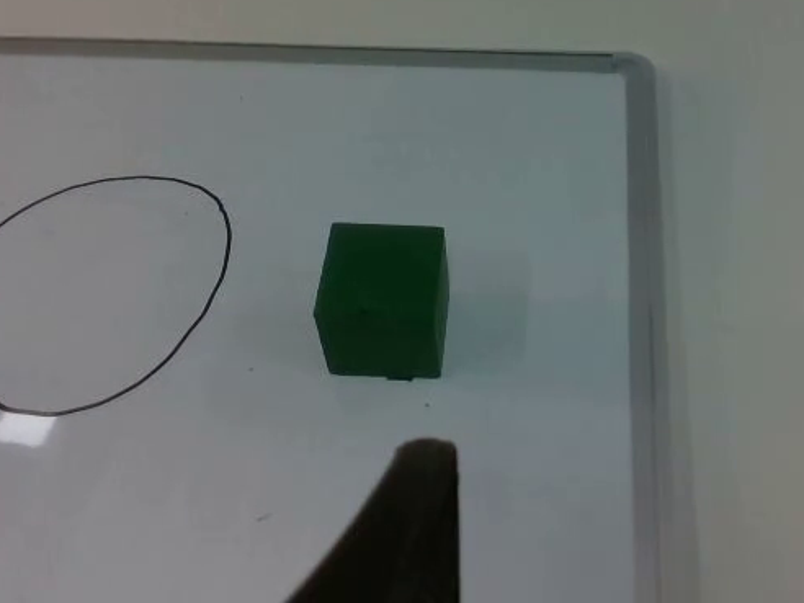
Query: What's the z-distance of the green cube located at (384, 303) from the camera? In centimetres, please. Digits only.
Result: 40.4
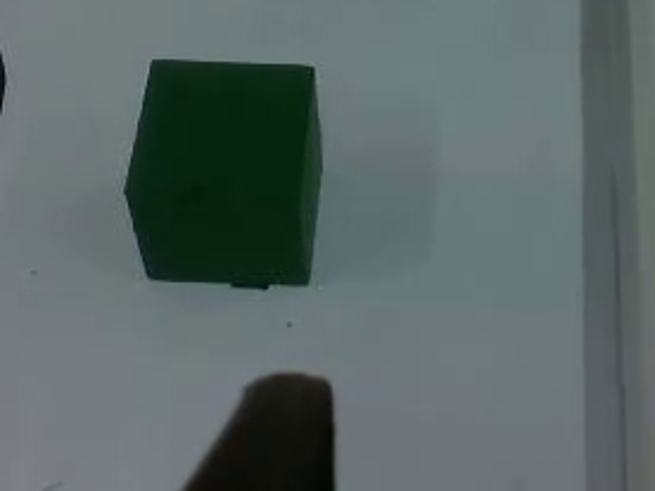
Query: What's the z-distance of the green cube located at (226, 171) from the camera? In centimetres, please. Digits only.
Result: 40.4
